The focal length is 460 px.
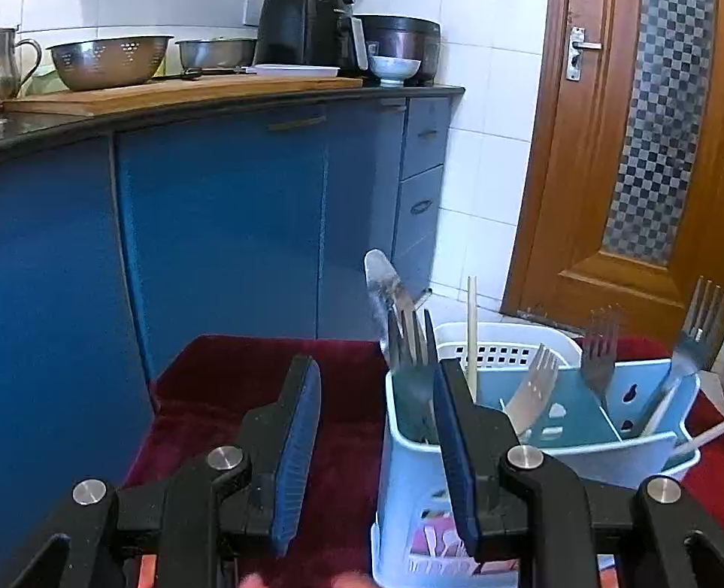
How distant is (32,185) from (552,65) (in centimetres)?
144.1

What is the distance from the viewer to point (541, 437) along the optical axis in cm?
26.4

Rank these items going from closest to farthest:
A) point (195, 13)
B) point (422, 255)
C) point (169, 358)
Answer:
1. point (169, 358)
2. point (195, 13)
3. point (422, 255)

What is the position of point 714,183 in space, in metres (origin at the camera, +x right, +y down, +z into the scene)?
(1.140, -0.332, 1.146)

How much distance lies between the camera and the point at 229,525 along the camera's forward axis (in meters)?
0.071

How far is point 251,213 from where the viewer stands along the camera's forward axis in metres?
0.751

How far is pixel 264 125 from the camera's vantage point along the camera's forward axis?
70.7 cm

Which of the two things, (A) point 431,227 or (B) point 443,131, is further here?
(A) point 431,227

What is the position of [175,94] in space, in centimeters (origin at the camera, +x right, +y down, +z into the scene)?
(-24.2, -24.9, 51.7)

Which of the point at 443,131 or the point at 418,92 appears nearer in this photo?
the point at 418,92

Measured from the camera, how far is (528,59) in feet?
4.273

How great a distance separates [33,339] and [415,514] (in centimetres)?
48.0

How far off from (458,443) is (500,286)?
1.676m

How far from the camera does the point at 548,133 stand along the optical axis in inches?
53.92

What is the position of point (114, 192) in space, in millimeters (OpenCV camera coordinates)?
(-308, -120, 505)

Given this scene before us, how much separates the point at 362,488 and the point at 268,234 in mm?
570

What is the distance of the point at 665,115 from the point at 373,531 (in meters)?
1.476

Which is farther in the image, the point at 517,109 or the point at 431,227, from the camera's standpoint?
the point at 431,227

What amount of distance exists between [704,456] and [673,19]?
1.370 metres

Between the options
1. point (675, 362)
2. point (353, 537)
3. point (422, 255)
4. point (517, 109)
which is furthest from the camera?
point (422, 255)

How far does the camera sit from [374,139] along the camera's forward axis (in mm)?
1051

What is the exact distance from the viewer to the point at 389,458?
214 millimetres

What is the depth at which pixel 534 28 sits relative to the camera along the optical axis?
1246 mm
